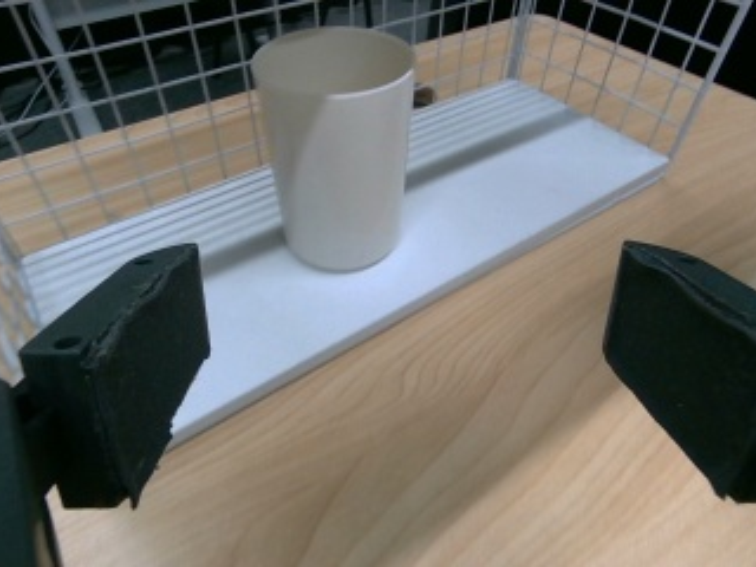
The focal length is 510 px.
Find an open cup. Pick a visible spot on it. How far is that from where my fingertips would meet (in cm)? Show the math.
Where the fingertips would meet: pixel (419, 292), depth ≈ 11.2 cm
Open cup: pixel (336, 142), depth ≈ 21.8 cm
Ahead = object depth − fingertip depth = 21.8 − 11.2 = 10.6 cm
Right of the fingertips ≈ -2.6 cm
Down from the fingertips ≈ -6.2 cm
Total distance = √(ahead² + right² + down²) = √(10.6² + (-2.6)² + (-6.2)²) = 12.6 cm
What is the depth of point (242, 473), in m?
0.22
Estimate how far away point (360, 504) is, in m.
0.21
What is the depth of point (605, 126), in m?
0.39
